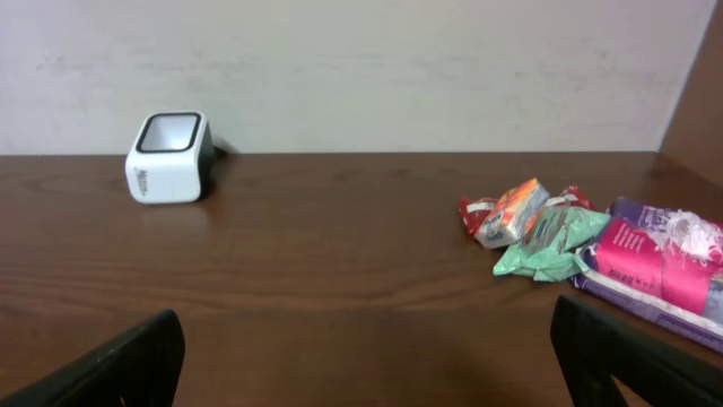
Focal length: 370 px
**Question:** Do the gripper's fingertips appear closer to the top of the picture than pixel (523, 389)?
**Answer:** Yes.

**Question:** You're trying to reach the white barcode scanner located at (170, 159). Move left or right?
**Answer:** Left.

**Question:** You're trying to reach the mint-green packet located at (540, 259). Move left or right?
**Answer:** Right.

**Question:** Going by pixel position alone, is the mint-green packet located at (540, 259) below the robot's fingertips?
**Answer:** No.

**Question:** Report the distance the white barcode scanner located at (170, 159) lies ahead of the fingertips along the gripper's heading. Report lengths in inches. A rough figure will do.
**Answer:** 14 in.

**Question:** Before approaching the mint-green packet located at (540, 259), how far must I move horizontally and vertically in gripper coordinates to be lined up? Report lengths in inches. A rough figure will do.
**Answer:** Right 7 in, then down 5 in.

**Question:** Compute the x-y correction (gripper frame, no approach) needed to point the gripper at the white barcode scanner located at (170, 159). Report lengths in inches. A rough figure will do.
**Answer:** Left 9 in, then down 3 in.

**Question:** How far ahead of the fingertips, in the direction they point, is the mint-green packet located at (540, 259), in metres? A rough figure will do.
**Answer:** 0.21 m.

